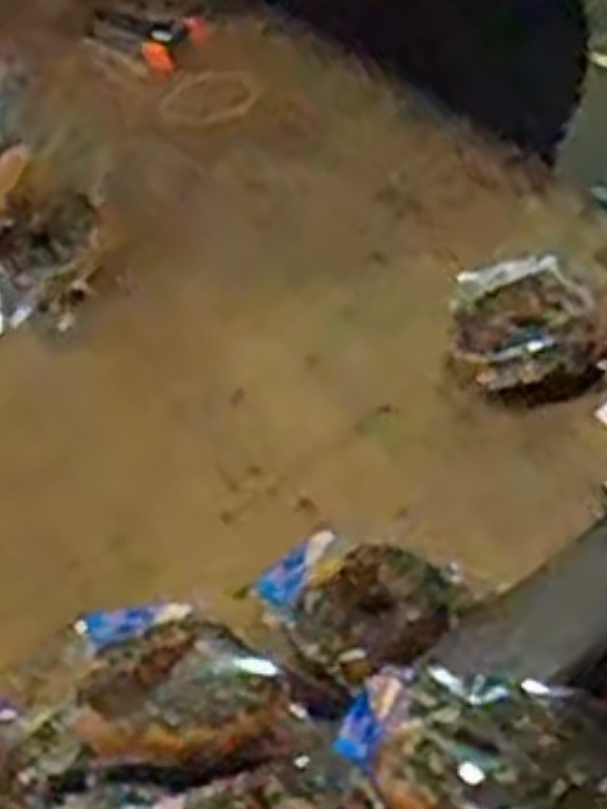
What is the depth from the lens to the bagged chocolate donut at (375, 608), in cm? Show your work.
Edges: (304, 667), (453, 567)
Real size across the view ≈ 8.7 cm
Apparent size = √((453 - 304)² + (667 - 567)²) = 179 px
Focal length ≈ 1600 px
Distance from the camera = focal length · real size / apparent size = 1600 · 8.7 / 179 = 77.8 cm
